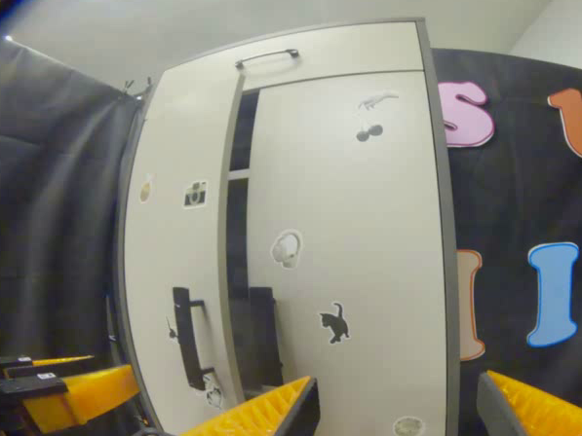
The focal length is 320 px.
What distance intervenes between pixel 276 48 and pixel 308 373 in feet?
2.143

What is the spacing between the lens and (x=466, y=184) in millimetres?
657

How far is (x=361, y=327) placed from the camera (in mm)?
357

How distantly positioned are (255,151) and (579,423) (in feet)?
1.641

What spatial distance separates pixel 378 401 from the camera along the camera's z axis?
1.079 feet

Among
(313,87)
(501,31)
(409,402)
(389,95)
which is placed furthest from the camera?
(501,31)

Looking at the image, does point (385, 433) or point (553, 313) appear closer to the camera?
point (385, 433)

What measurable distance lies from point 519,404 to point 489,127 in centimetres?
81.3

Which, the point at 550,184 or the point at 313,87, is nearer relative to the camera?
the point at 313,87

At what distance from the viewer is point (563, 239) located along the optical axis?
0.523 metres

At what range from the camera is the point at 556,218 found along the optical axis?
21.40 inches

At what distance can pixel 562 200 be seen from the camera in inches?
21.41

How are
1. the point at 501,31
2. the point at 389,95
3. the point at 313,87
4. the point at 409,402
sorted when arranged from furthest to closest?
the point at 501,31
the point at 313,87
the point at 389,95
the point at 409,402

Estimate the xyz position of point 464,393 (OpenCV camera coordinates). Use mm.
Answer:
(389, 489, 549)

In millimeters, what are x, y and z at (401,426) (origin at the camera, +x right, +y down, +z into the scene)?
(124, 321, 311)

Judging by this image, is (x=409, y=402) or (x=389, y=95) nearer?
(x=409, y=402)

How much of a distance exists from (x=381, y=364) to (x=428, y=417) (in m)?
0.113

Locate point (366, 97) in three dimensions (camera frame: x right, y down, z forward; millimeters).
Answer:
(100, -210, 432)

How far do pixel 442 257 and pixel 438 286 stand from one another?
42mm

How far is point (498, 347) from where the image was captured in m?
0.544

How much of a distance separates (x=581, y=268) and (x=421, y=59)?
2.145 ft

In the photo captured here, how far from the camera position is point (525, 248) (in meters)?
0.565

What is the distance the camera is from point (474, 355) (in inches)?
22.19
